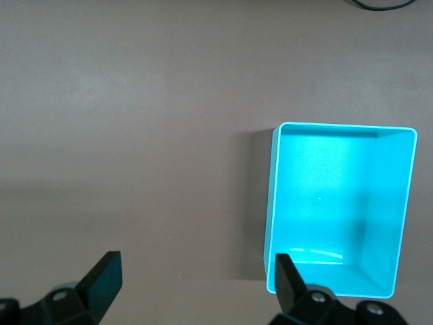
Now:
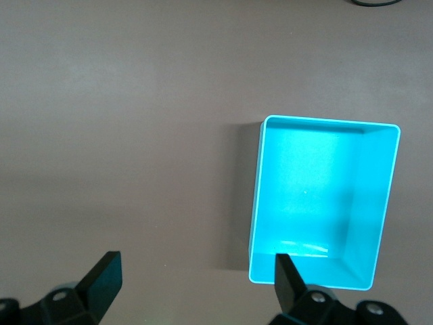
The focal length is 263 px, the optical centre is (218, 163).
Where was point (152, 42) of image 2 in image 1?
[162, 52]
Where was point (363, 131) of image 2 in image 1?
[377, 135]
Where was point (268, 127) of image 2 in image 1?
[282, 134]
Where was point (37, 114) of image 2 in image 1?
[48, 127]
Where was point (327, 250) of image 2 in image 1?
[342, 257]
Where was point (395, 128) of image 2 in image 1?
[411, 131]
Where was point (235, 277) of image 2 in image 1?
[252, 287]
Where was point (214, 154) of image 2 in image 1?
[226, 162]
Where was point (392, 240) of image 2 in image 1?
[409, 244]
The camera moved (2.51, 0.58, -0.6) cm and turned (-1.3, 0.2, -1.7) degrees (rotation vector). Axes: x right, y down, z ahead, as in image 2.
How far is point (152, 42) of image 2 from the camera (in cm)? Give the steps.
In image 1: (162, 52)
Lens distortion: small
Corrected for the turn = (162, 52) rotated by (1.3, -0.2, 1.7) degrees = (164, 43)
Parallax in x = 164 - 152 = 12 px
Pixels from centre = 164 - 218 = -54 px
Depth = (focal length × move right - pixels from centre × move ahead) / parallax = (263 × 2.51 - (-54) × (-0.6)) / 12 = (660.13 - 32.4) / 12 = 627.73 / 12 = 52.3 cm
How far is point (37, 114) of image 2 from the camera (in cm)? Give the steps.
In image 1: (48, 127)
Lens distortion: small
Corrected for the turn = (48, 127) rotated by (1.3, -0.2, 1.7) degrees = (47, 116)
Parallax in x = 47 - 37 = 10 px
Pixels from centre = 47 - 218 = -171 px
Depth = (focal length × move right - pixels from centre × move ahead) / parallax = (263 × 2.51 - (-171) × (-0.6)) / 10 = (660.13 - 102.6) / 10 = 557.53 / 10 = 55.8 cm
